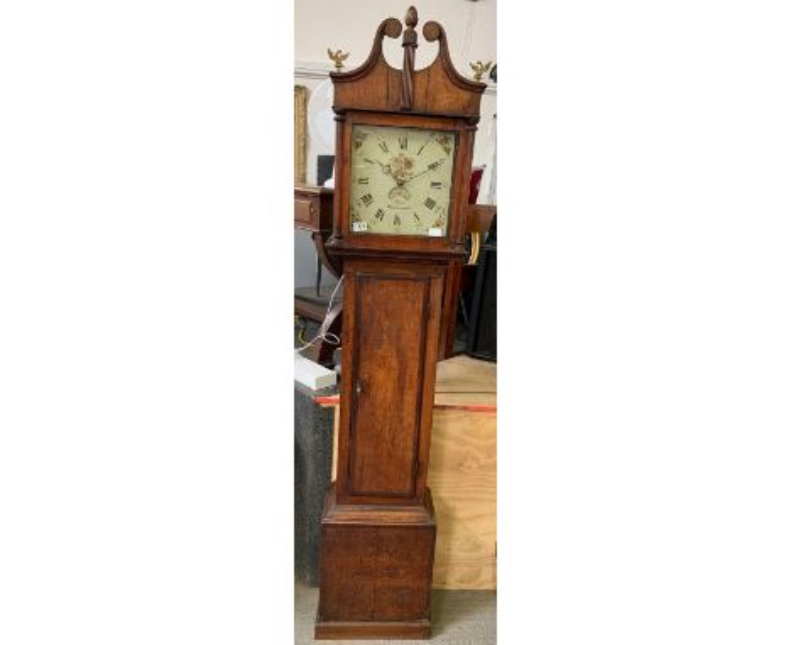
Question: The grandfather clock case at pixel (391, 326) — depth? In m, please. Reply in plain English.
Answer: I'd say 3.05 meters.

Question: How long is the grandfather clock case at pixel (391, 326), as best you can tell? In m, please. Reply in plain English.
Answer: Around 2.14 meters, longest side.

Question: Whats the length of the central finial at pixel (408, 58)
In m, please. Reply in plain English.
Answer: Looks like 0.31 meters.

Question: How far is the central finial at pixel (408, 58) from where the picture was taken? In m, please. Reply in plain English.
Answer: I'd estimate 2.74 meters.

